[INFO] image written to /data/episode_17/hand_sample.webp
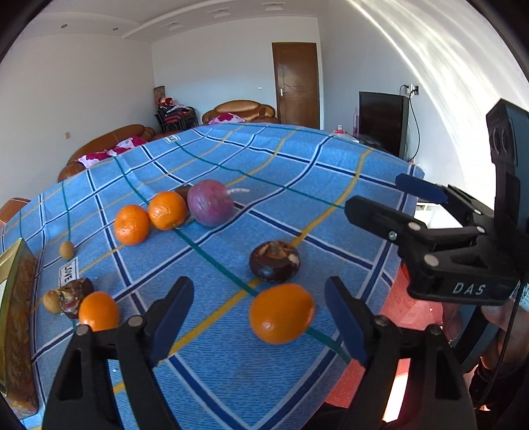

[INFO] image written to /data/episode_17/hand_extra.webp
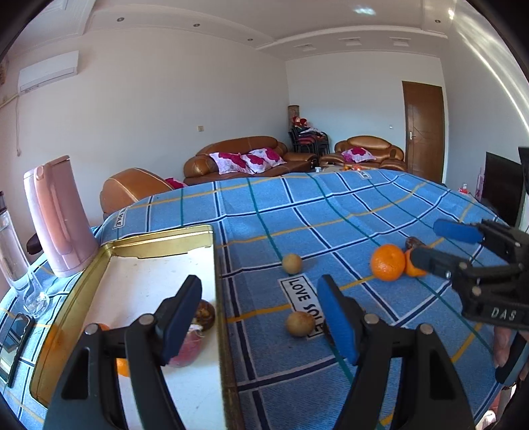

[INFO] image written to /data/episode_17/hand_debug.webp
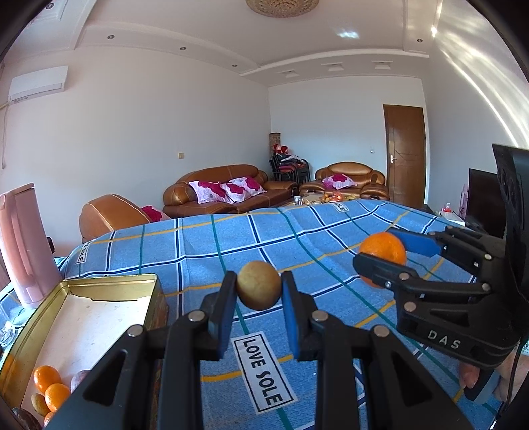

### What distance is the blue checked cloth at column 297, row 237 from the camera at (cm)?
40.4

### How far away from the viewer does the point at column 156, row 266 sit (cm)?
32.3

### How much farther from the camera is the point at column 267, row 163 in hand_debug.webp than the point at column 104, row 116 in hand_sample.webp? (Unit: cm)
231.6

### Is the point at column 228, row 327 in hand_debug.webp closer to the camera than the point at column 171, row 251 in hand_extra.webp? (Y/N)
Y

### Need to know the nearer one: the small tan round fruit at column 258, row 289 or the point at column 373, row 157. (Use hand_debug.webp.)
small tan round fruit at column 258, row 289

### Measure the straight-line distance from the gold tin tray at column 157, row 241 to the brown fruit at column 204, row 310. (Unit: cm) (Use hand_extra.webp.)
16.9

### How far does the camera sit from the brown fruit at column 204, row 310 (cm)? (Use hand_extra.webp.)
17.3

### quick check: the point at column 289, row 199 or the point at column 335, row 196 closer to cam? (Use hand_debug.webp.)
point at column 335, row 196

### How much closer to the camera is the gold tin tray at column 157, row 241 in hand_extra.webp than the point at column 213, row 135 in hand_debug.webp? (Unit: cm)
287.7

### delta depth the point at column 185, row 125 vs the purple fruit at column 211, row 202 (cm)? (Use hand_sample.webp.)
325.3

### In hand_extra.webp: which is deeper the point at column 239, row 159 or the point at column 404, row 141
point at column 404, row 141

